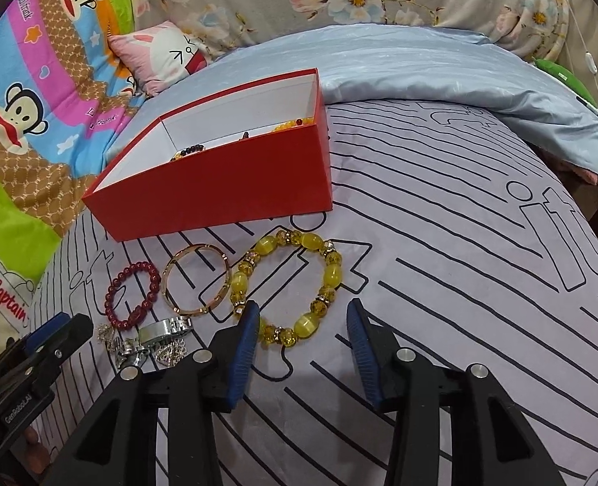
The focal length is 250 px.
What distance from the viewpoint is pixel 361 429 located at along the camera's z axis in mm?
89

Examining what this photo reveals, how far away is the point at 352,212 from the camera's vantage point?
0.565ft

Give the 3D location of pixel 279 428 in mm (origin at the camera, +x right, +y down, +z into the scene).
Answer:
(-10, 88, 97)

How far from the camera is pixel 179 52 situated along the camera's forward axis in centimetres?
69.9

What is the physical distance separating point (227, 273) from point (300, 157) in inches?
3.44

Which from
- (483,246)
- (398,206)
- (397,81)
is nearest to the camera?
(483,246)

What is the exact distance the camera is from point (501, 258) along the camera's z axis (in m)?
0.119

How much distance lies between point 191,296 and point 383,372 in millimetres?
133

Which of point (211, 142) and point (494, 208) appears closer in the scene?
point (494, 208)

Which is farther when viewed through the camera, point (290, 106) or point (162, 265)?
point (290, 106)

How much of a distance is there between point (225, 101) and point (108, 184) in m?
0.175

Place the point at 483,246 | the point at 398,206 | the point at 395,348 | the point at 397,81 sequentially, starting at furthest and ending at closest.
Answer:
the point at 397,81, the point at 398,206, the point at 483,246, the point at 395,348

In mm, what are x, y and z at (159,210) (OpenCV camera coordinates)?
(-113, -27, 184)

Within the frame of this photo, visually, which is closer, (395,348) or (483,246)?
(395,348)

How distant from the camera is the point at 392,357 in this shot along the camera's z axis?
0.242 ft

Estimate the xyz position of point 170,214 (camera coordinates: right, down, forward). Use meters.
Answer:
(-0.105, -0.023, 0.188)

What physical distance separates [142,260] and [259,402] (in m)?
0.160

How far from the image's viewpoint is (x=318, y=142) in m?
0.138

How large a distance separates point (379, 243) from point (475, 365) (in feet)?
0.320

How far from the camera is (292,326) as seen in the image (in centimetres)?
13.0

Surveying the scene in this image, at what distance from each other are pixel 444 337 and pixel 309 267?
0.087m

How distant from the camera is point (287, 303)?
0.461ft

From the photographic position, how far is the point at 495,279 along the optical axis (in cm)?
11.3
